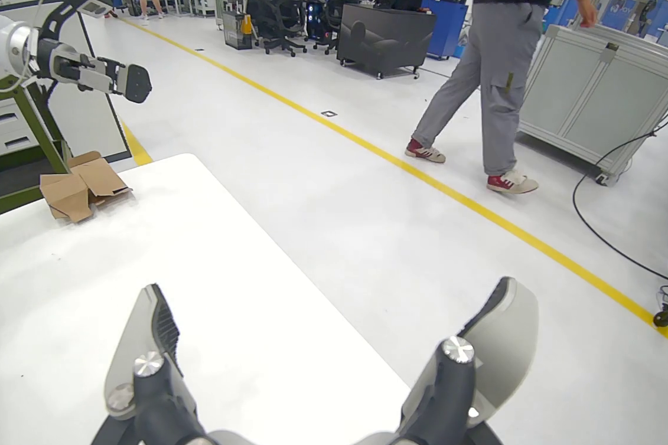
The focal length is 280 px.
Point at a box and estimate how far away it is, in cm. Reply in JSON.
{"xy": [93, 182], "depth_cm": 56.1}
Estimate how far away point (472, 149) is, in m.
2.358
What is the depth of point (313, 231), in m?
1.457
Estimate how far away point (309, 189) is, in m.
1.672
